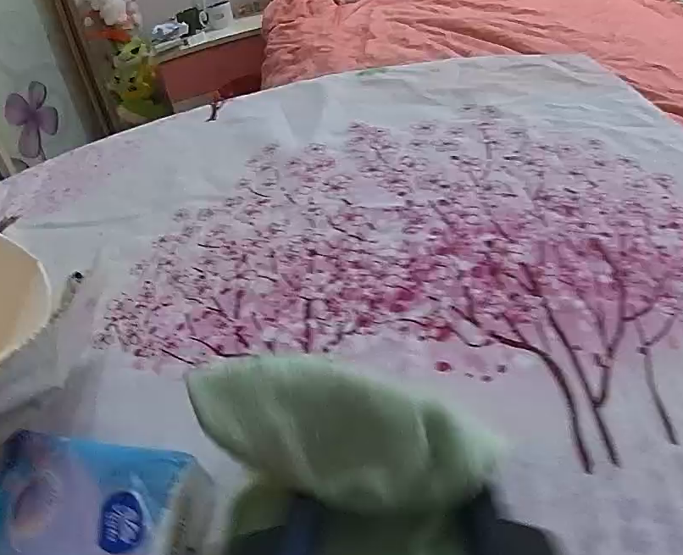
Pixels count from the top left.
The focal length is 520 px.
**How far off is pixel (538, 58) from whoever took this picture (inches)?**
13.2 inches

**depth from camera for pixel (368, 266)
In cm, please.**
18.9 centimetres

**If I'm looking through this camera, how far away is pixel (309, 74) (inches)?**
44.4 inches

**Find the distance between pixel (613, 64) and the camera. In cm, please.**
101.1 centimetres

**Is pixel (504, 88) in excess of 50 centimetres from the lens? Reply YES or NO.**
NO

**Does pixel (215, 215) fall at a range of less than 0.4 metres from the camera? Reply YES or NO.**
YES

